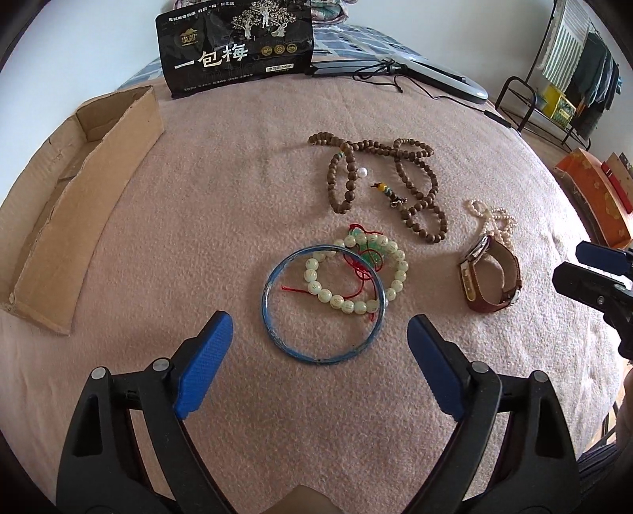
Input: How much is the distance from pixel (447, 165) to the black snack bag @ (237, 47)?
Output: The actual distance between pixel (447, 165) and the black snack bag @ (237, 47) is close to 335 millimetres.
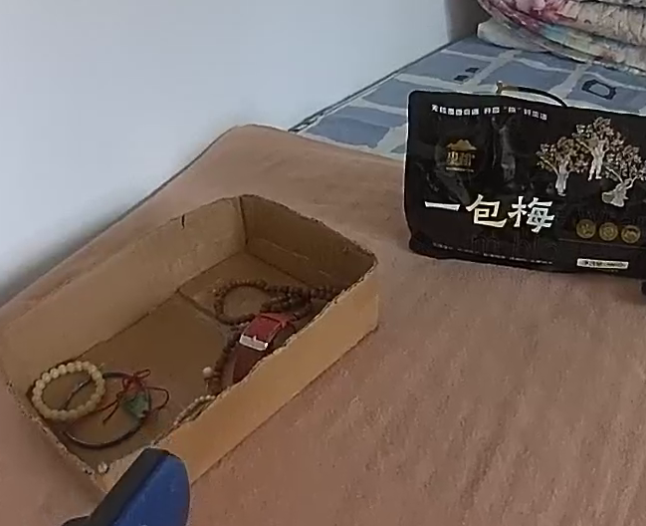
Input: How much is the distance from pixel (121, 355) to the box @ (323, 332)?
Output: The actual distance between pixel (121, 355) and the box @ (323, 332) is close to 170 millimetres.
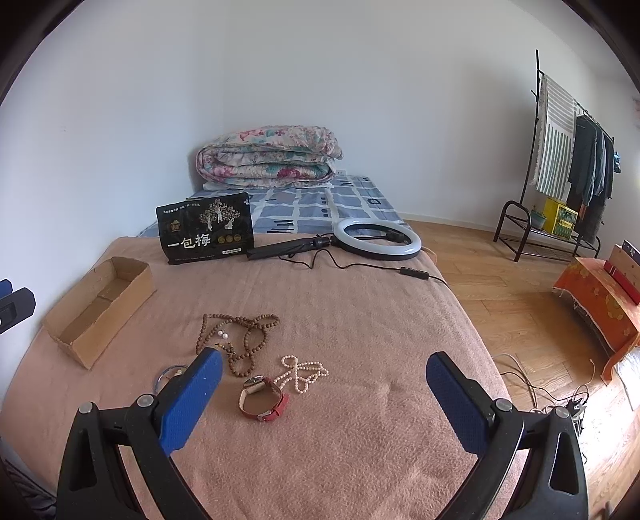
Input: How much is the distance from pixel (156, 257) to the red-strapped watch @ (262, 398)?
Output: The actual distance between pixel (156, 257) and the red-strapped watch @ (262, 398) is close to 513 millimetres.
